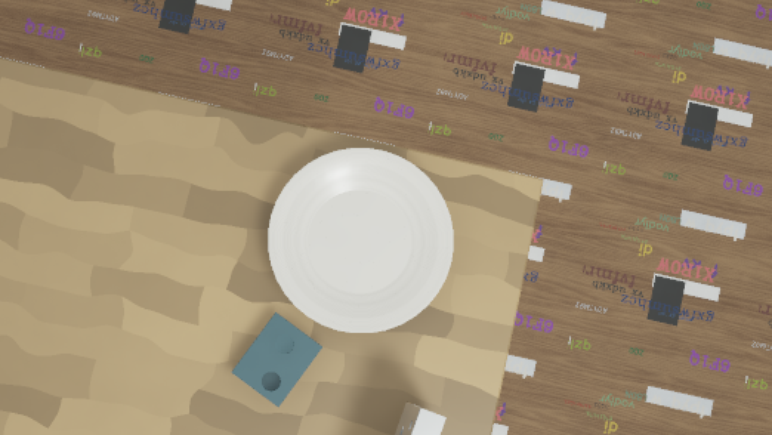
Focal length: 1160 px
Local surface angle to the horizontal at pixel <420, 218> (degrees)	25
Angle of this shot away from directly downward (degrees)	8
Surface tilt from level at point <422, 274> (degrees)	26
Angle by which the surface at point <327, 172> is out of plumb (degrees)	63
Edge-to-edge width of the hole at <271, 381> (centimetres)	2
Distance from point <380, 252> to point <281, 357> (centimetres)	14
